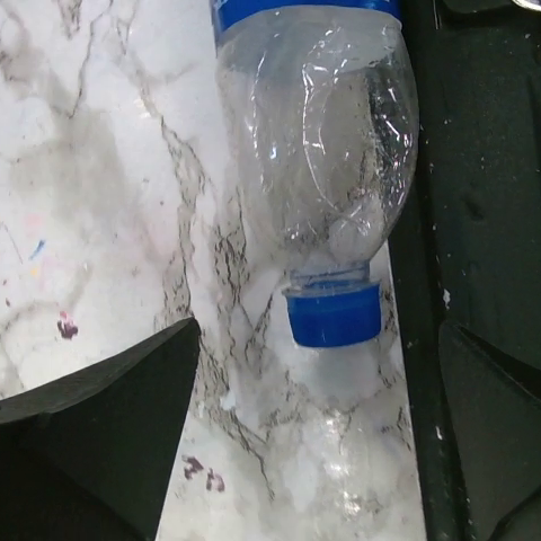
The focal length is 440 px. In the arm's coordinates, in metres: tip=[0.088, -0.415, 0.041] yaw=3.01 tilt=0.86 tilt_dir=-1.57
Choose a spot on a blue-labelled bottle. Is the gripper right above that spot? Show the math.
Blue-labelled bottle: pixel (316, 79)
Going straight down, the gripper lands at: (318, 331)
Gap right in the image ≈ 0.006 m
Gap up in the image ≈ 0.072 m
Image right, in the arm's axes = (cos(yaw), sin(yaw)) = (cos(3.01), sin(3.01)) = (-0.991, 0.131)
Image up, in the arm's axes = (-sin(yaw), cos(yaw)) = (-0.131, -0.991)
Move = gap right * image right + gap up * image up = 0.006 * (-0.991, 0.131) + 0.072 * (-0.131, -0.991) = (-0.015, -0.071) m
Target = tip + move = (0.088, -0.415) + (-0.015, -0.071) = (0.073, -0.486) m
Length of the move = sqrt((-0.015)^2 + (-0.071)^2) = 0.073 m
Lined up (within 0.02 m)? 0.073 >= 0.02, so no
